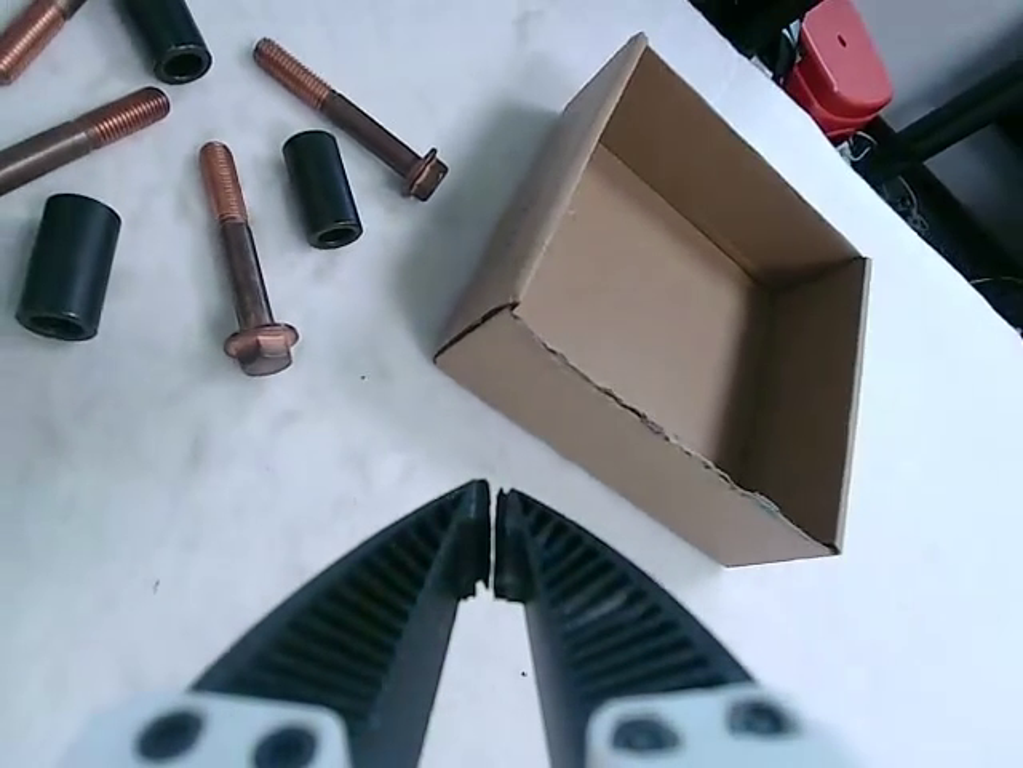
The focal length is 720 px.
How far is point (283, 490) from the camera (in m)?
0.203
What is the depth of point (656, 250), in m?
0.321
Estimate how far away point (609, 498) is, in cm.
26.8
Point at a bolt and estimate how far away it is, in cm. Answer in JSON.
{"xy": [245, 258], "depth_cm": 20.7}
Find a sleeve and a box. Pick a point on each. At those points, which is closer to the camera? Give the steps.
Sleeve: at (322, 188), depth ≈ 22.0 cm
Box: at (672, 320), depth ≈ 31.4 cm
Comparison: 22.0 < 31.4
Closer: sleeve
